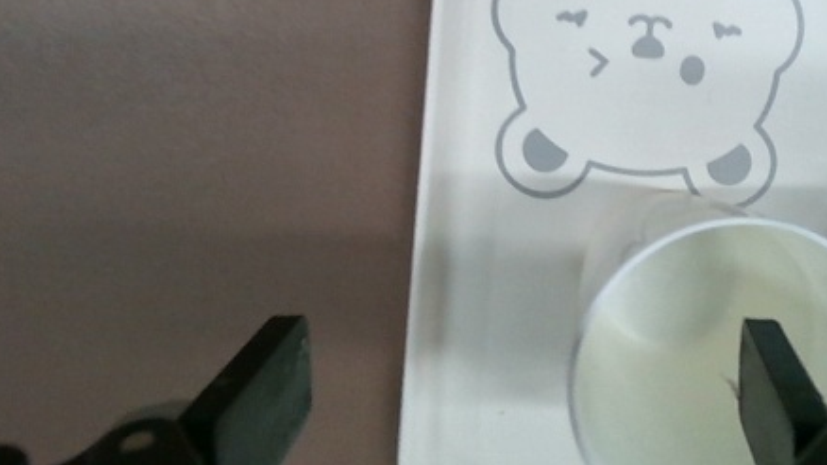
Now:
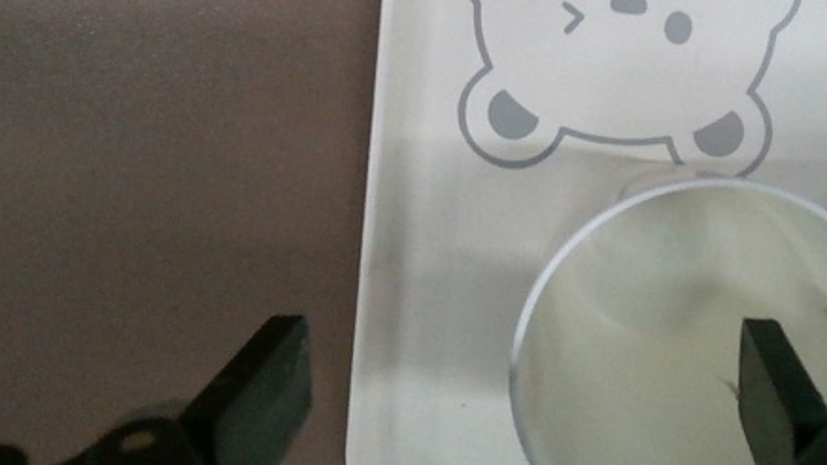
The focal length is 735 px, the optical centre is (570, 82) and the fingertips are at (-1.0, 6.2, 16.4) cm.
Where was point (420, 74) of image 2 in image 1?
[461, 114]
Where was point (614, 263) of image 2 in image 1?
[638, 285]
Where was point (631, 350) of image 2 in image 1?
[654, 360]
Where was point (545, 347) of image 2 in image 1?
[584, 360]
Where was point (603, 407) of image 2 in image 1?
[636, 413]
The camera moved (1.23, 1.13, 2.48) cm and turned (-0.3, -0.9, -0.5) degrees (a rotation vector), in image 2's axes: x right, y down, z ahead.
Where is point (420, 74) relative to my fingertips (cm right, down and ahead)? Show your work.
Match in image 1: (461, 114)
Lens distortion: small
Without the rotation = (461, 114) rotated by (0.3, 0.9, 0.5) degrees = (473, 109)
Parallax in x = 473 - 420 = 53 px
Pixels from centre = 473 - 570 = -97 px
Depth = (focal length * move right - pixels from centre * move ahead) / parallax = (735 * 1.23 - (-97) * 2.48) / 53 = (904.05 - (-240.56)) / 53 = 1144.61 / 53 = 21.6 cm
Right of the camera = (x - centre x) * depth / focal length = (420 - 570) * 21.6 / 735 = -4.4 cm
Down from the camera = (y - centre y) * depth / focal length = (74 - 82) * 21.6 / 735 = -0.2 cm
From the fingertips = (right, down, depth) - fingertips = (-4.4, -0.2, 21.6) - (-1.0, 6.2, 16.4) = (-3.4, -6.4, 5.2) cm
If I closed now, would that point be between the fingertips? no
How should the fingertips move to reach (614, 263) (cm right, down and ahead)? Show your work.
Match in image 1: (638, 285)
Lens distortion: small
Without the rotation = (638, 285) rotated by (0.3, 0.9, 0.5) degrees = (648, 282)
Parallax in x = 648 - 614 = 34 px
Pixels from centre = 648 - 570 = 78 px
Depth = (focal length * move right - pixels from centre * move ahead) / parallax = (735 * 1.23 - 78 * 2.48) / 34 = (904.05 - 193.44) / 34 = 710.61 / 34 = 20.9 cm
Right of the camera = (x - centre x) * depth / focal length = (614 - 570) * 20.9 / 735 = 1.3 cm
Down from the camera = (y - centre y) * depth / focal length = (263 - 82) * 20.9 / 735 = 5.1 cm
From the fingertips = (right, down, depth) - fingertips = (1.3, 5.1, 20.9) - (-1.0, 6.2, 16.4) = (2.3, -1.1, 4.5) cm
If I closed now, would that point be between the fingertips? no
